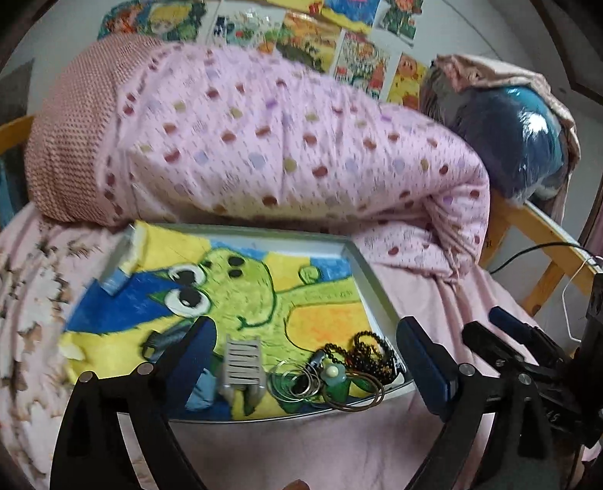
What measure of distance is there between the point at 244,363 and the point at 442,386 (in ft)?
0.475

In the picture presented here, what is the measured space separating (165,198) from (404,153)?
32.9cm

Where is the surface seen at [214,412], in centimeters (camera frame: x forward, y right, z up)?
(15.6, -7.5, -14.2)

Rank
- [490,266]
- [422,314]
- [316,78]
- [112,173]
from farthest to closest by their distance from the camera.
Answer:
1. [490,266]
2. [316,78]
3. [422,314]
4. [112,173]

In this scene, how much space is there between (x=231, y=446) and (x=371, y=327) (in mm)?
221

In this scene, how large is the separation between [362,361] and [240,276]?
7.30 inches

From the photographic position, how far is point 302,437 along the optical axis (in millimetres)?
159

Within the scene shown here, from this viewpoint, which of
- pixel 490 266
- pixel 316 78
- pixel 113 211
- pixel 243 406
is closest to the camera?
pixel 243 406

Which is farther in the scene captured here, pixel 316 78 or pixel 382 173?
pixel 316 78

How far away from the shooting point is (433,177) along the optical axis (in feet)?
1.023

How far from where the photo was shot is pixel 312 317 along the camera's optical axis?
28.1 cm

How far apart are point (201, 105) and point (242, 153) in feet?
0.343

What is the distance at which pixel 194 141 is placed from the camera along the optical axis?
0.256 metres

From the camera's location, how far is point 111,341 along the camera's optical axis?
0.172 metres

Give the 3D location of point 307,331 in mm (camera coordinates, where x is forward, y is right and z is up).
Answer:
(263, 7, -99)

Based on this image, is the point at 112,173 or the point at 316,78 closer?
the point at 112,173

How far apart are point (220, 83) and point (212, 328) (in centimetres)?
34.2

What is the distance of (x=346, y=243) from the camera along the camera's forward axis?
0.389 m

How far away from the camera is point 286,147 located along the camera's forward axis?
0.286 meters

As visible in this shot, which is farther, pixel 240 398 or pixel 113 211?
pixel 113 211

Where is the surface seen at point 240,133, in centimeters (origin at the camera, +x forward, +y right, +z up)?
(27.6, -7.9, 14.5)

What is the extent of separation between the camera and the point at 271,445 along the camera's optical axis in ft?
0.485

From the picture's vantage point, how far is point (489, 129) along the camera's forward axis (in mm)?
352
